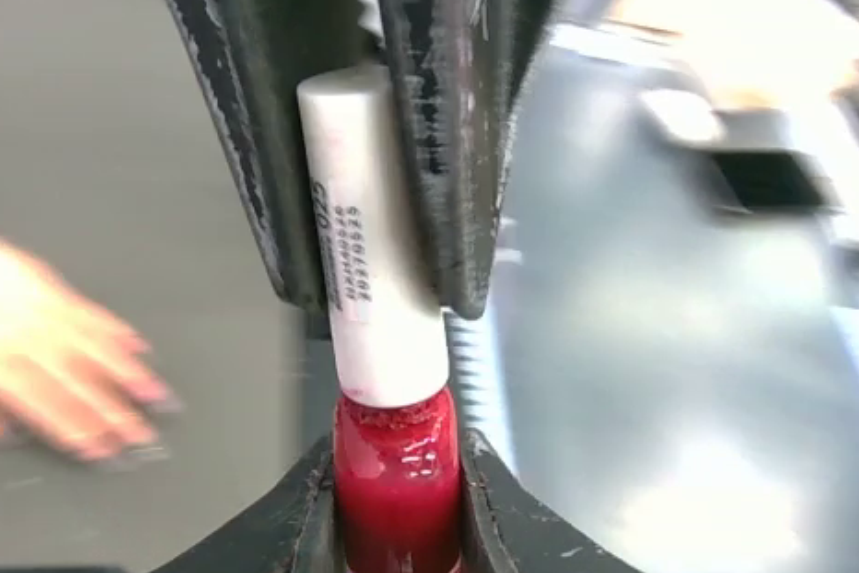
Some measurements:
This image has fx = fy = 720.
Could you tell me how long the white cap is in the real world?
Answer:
2 inches.
